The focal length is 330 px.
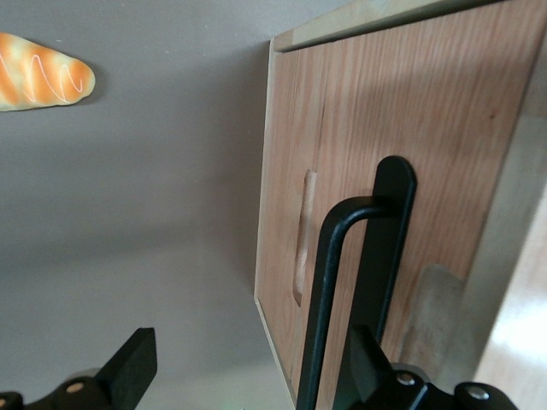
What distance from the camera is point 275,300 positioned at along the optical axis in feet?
1.220

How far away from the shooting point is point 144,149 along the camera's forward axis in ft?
1.200

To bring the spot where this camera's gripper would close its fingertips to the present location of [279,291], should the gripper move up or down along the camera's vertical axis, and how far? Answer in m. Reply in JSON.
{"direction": "down", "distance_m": 0.036}

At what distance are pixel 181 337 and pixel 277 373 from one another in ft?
0.583

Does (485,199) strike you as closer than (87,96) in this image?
Yes

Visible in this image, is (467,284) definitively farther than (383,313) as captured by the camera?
No

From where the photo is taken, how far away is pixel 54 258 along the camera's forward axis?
1.247ft

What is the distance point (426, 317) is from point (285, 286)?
0.676 feet

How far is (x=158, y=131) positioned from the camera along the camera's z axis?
1.193 feet

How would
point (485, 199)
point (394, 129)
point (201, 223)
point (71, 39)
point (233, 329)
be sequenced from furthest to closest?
point (233, 329), point (201, 223), point (71, 39), point (394, 129), point (485, 199)

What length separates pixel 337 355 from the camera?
0.732ft

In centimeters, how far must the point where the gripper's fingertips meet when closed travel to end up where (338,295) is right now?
7.6

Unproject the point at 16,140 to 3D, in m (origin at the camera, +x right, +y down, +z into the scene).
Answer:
(-0.260, -0.070, 0.330)

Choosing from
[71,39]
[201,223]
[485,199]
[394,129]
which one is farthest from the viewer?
[201,223]

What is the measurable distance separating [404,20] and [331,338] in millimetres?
196

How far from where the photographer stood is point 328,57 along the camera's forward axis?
223 mm

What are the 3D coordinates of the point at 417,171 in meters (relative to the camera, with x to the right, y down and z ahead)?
(0.060, -0.017, 0.141)

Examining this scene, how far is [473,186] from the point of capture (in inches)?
4.41

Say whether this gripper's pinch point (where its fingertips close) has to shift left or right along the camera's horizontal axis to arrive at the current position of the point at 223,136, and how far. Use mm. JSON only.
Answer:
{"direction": "left", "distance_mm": 49}

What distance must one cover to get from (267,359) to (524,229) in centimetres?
49.5

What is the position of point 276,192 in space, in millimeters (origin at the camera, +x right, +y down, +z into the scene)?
(0, -19, 357)

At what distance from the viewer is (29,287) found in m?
0.384

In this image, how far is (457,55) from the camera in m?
0.118

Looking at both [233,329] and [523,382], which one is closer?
[523,382]

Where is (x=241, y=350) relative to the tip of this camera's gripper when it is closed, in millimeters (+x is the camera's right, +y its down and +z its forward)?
(-41, 162, 339)

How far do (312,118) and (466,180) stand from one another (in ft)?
0.512

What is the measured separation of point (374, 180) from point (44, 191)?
35.1cm
